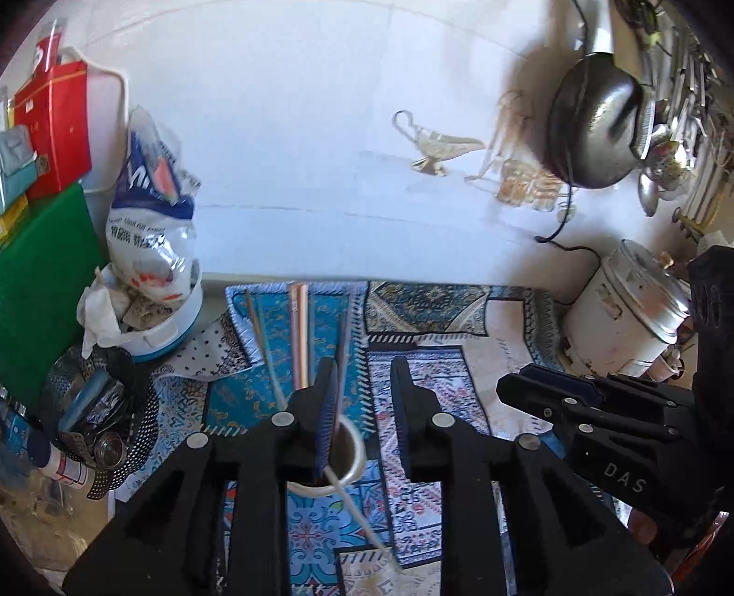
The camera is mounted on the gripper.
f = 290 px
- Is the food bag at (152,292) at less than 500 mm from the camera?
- Yes
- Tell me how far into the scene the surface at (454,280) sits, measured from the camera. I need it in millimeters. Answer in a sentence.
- From the lens, the surface at (454,280) is about 499 mm away.
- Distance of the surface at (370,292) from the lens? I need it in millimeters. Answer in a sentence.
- Seen from the camera, the surface at (370,292) lies at a depth of 473 mm.
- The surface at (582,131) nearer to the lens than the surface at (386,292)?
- Yes
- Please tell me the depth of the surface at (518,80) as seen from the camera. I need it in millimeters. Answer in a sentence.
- The surface at (518,80) sits 255 mm from the camera.
